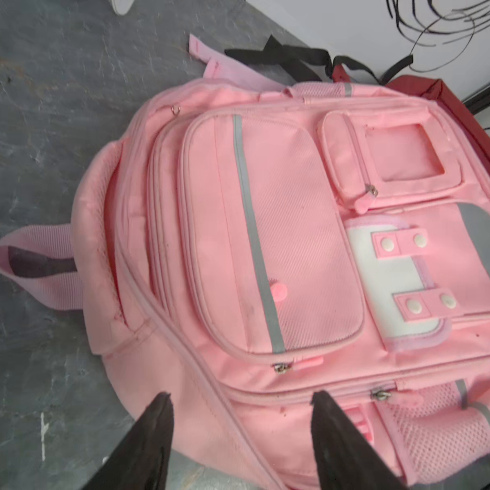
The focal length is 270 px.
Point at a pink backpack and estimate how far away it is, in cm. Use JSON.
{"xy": [296, 246], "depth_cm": 22.4}
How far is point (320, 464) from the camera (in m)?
0.084
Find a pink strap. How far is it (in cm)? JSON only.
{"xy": [56, 290], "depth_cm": 18.8}
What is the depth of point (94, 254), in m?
0.166
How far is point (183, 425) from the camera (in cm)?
15.8
